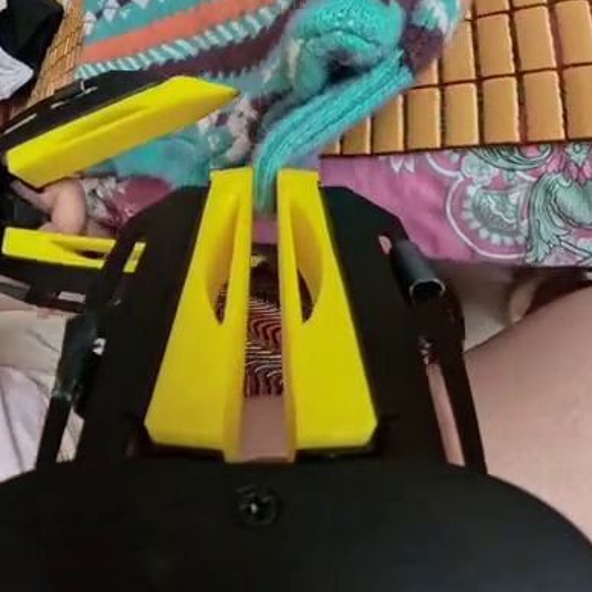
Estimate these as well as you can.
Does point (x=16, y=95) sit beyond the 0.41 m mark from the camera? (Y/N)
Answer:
Y
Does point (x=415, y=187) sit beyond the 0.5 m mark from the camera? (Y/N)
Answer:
N
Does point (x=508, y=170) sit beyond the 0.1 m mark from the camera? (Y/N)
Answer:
Y
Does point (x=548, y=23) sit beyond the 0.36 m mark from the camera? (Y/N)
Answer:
N
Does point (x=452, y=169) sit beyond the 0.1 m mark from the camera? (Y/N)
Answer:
Y
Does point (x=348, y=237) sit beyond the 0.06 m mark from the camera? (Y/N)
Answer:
Y
